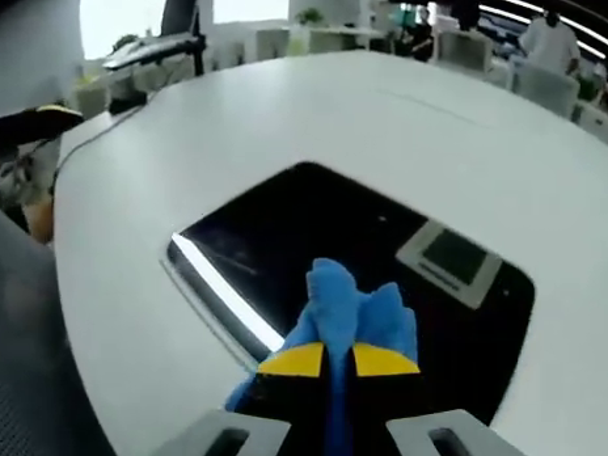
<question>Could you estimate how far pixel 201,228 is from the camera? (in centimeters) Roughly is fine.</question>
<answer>19</answer>
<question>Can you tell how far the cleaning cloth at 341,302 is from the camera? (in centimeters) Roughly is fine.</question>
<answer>12</answer>
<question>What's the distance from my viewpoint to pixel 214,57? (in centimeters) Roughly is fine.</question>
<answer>411</answer>
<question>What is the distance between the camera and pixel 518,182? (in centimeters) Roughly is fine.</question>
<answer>25</answer>
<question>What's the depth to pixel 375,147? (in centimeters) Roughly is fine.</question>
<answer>29</answer>
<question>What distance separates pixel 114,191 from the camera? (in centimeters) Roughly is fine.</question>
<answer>25</answer>
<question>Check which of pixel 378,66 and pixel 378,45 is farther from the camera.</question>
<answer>pixel 378,45</answer>
